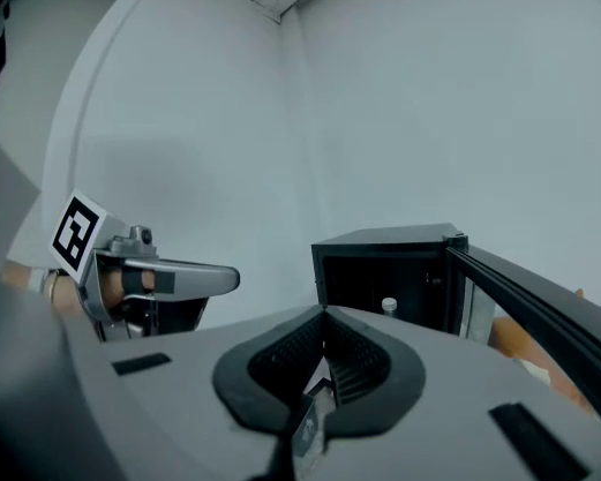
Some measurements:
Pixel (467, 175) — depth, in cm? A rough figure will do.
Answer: Approximately 40 centimeters
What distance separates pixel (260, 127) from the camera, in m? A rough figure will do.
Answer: Approximately 0.72 meters
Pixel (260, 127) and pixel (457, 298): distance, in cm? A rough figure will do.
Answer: Approximately 92 centimeters
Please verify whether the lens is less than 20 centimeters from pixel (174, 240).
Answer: No
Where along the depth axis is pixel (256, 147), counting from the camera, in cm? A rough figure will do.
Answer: Approximately 71 centimeters
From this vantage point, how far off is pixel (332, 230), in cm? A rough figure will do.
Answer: Approximately 81 centimeters
